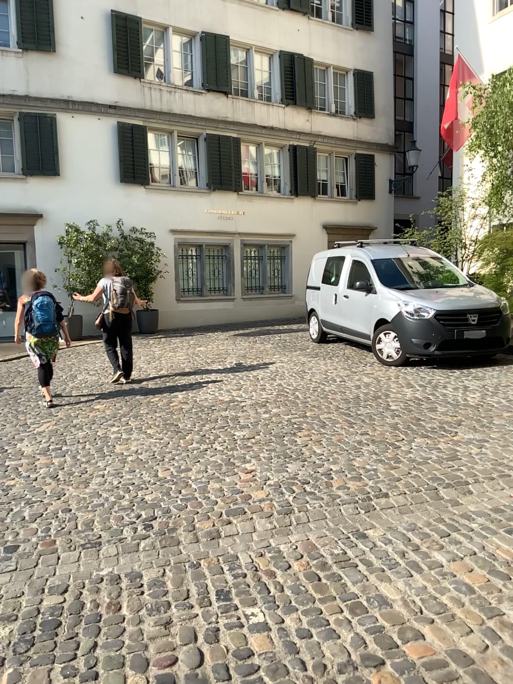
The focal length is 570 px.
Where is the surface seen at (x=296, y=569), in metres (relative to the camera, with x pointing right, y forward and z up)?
(0.19, 2.79, -1.12)

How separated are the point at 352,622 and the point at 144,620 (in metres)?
0.89

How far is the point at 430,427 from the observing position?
4926 mm

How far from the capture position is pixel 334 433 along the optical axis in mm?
4910

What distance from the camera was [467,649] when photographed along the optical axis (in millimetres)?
2141

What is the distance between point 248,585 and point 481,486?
1.83 meters

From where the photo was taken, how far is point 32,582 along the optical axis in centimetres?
283

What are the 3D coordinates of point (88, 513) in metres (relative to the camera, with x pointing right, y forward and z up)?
(-1.08, 3.63, -1.10)

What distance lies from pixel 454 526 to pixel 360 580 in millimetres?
799

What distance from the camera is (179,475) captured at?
4.16 meters

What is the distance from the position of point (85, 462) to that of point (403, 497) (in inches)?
98.6

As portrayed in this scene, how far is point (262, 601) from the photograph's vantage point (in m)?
2.54

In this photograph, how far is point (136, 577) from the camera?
9.25 feet

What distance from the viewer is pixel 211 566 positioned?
2881mm

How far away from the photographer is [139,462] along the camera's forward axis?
177 inches

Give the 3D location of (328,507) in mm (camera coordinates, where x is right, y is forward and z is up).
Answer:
(435, 3486, -1026)
